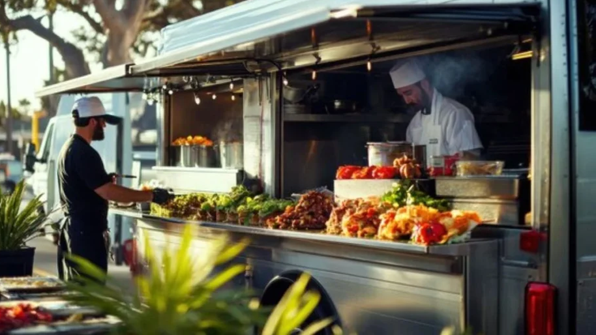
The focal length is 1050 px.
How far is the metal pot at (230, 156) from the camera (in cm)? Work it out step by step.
Edges: (230, 141), (230, 168)
Actual size ~ 23.3 cm
Size in the image = 168 - 141 = 27 px
Depth = focal length * actual size / size in the image = 1050 * 23.3 / 27 = 906.1 cm
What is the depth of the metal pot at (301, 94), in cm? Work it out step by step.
Edges: (282, 94), (318, 92)
Actual size ~ 28.2 cm
Size in the image = sqrt((318 - 282)**2 + (94 - 92)**2) = 36 px
Depth = focal length * actual size / size in the image = 1050 * 28.2 / 36 = 822.5 cm
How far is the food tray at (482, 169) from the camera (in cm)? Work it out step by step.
Edges: (455, 168), (503, 168)
Actual size ~ 27.9 cm
Size in the image = 503 - 455 = 48 px
Depth = focal length * actual size / size in the image = 1050 * 27.9 / 48 = 610.3 cm
